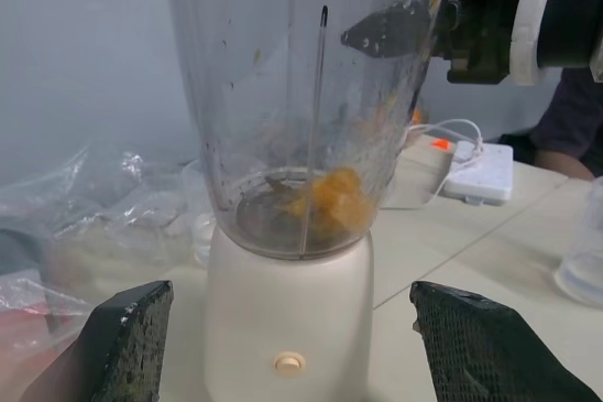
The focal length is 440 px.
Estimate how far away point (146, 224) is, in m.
0.504
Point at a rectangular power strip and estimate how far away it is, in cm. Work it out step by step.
Location: (481, 182)
Edge pixels: (449, 170), (511, 177)
Span in the image = sqrt((511 - 449)^2 + (177 - 170)^2) = 62 px
Actual span: about 8.8 cm
Depth = focal length * actual span / span in the image = 440 * 8.8 / 62 = 62.5 cm
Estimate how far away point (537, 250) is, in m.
0.511
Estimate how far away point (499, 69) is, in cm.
23.8
